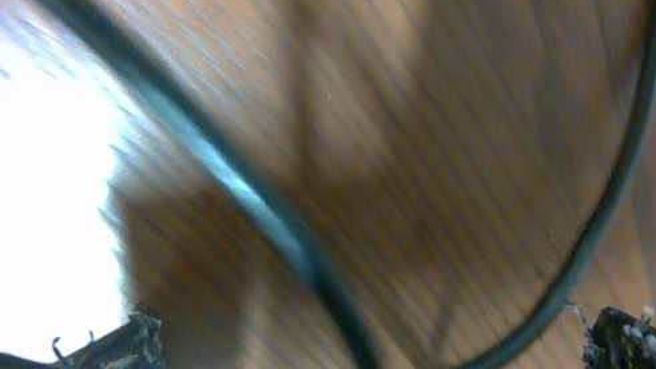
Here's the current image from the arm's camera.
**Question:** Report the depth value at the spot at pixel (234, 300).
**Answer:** It's about 10.0 centimeters away.

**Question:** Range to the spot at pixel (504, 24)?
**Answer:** Maybe 9.4 centimeters.

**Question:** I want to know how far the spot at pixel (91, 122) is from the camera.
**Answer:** I'd say 8.6 centimeters.

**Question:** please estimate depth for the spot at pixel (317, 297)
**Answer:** 10.4 centimeters or so.

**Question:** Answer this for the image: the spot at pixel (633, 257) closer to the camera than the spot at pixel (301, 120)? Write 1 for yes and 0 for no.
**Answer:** 0

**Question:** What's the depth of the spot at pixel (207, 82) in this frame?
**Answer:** 8.7 centimeters.

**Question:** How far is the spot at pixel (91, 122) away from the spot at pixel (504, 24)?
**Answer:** roughly 8.7 centimeters

